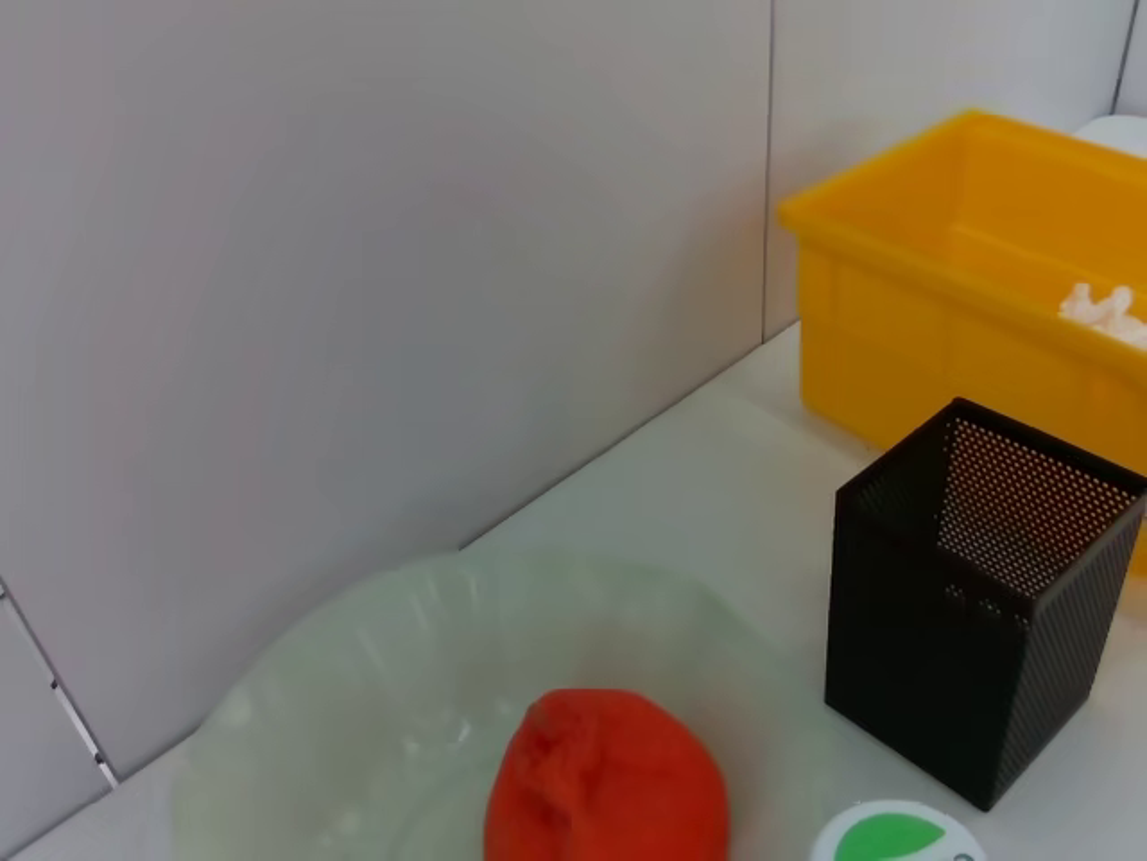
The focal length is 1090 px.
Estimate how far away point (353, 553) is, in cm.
47.3
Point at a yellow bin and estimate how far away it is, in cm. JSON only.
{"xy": [950, 305], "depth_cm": 45.2}
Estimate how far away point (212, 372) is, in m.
0.39
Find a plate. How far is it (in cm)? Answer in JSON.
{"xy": [359, 718], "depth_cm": 41.5}
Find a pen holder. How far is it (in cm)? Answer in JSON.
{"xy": [977, 600], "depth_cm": 33.6}
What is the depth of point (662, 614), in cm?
41.9
